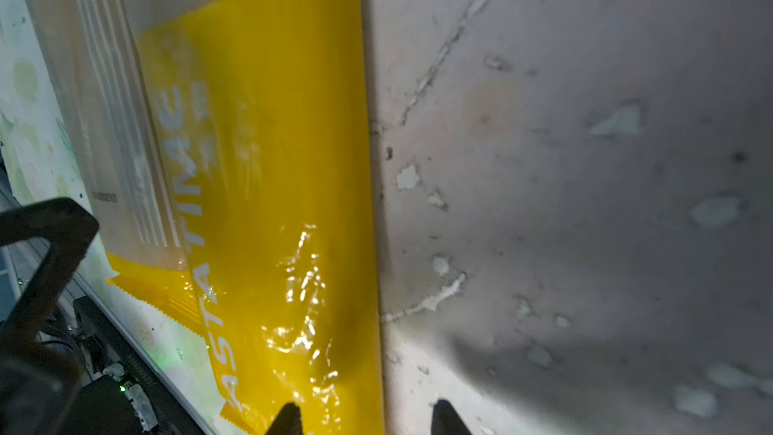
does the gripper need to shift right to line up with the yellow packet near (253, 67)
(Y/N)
N

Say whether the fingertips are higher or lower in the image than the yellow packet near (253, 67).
lower

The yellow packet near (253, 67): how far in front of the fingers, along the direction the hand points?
approximately 3.0 centimetres

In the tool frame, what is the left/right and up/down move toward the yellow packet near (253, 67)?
2.6 centimetres to the left and 8.4 centimetres up

